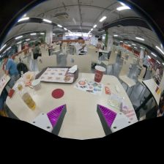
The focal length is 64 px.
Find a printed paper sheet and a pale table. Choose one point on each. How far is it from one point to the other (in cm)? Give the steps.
Printed paper sheet: pixel (89, 86), depth ≈ 50.1 cm
Pale table: pixel (77, 110), depth ≈ 32.8 cm
Difference across the image ≈ 15.0 cm
Depth difference = 50.1 − 32.8 = 17.3 cm
Straight-line distance = √(difference across the image² + depth difference²) = √(15.0² + 17.3²) = 22.9 cm
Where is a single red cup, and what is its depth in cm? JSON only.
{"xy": [99, 73], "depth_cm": 48.5}
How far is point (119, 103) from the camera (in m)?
0.36
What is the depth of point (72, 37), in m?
6.09
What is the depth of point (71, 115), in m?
0.29
